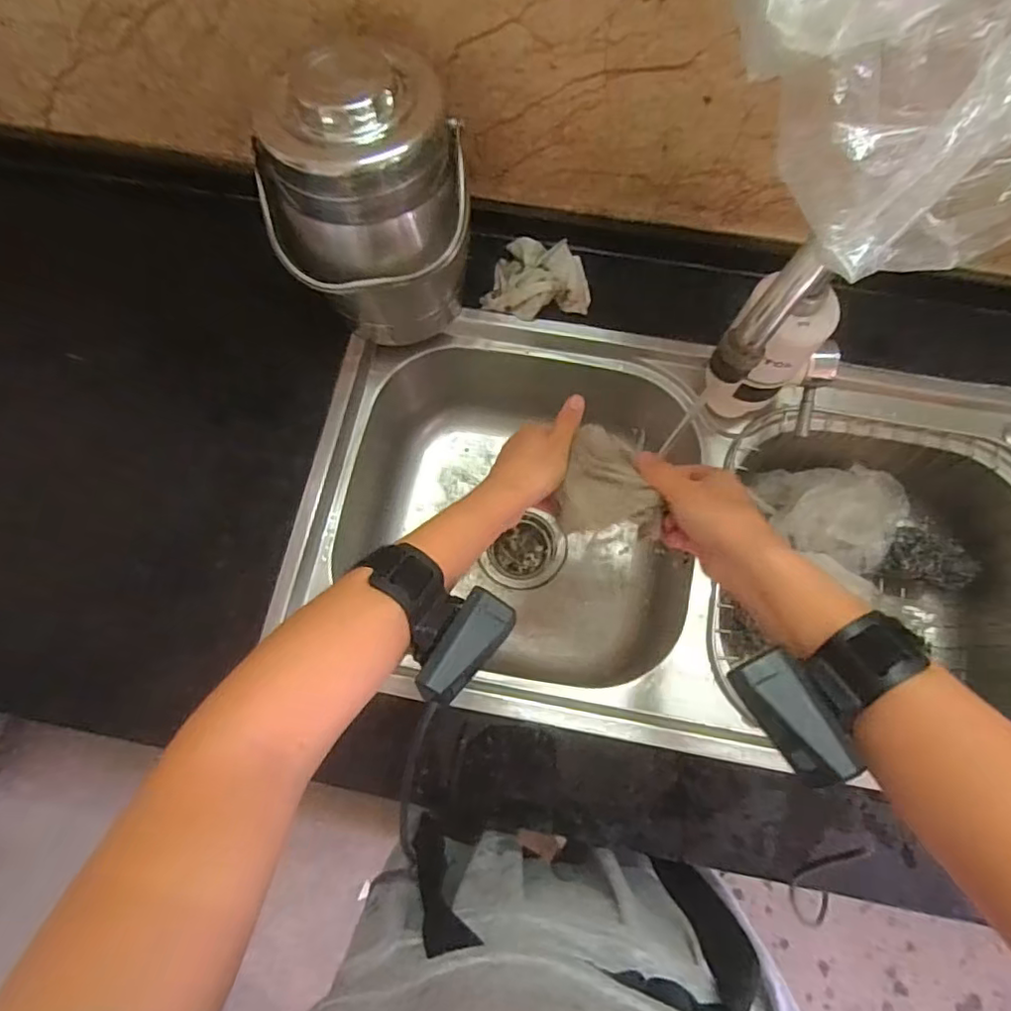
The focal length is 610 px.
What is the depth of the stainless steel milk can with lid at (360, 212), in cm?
53.7
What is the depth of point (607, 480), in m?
0.436
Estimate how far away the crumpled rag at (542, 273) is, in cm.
63.0
